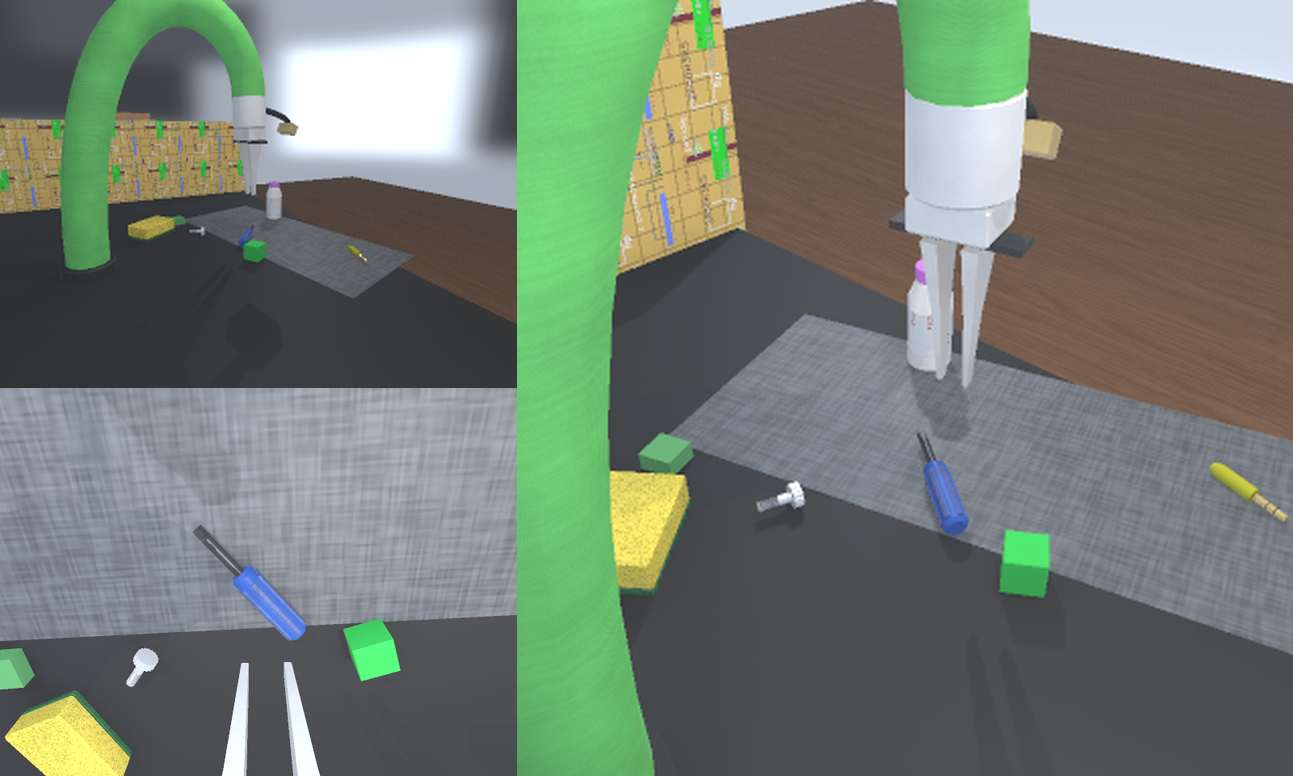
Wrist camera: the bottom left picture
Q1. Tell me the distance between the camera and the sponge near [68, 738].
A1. Around 11.5 inches

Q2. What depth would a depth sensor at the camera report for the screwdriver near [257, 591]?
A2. Around 9.7 inches

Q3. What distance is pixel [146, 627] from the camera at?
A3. Around 11.1 inches

